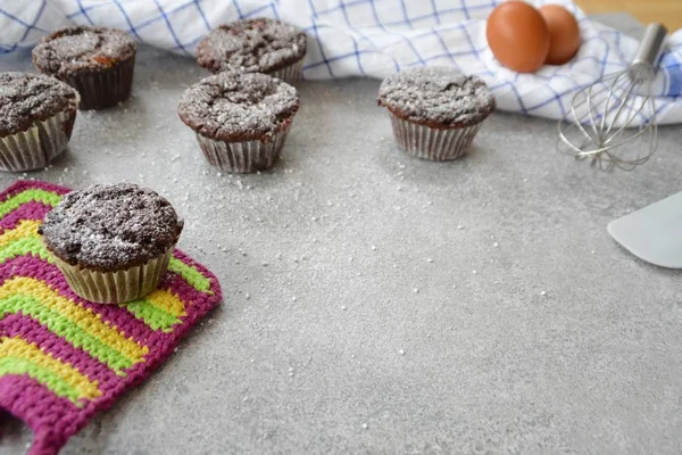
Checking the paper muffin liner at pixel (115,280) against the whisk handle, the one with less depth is the paper muffin liner.
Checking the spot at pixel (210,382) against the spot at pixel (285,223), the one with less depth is the spot at pixel (210,382).
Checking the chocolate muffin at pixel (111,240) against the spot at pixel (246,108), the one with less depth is the chocolate muffin at pixel (111,240).
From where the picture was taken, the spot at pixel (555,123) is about 75 cm away.
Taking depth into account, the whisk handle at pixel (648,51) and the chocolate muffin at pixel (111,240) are 42 cm apart.
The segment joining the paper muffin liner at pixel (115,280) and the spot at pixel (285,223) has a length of 14 cm.
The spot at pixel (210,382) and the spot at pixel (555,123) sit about 37 cm from each other.
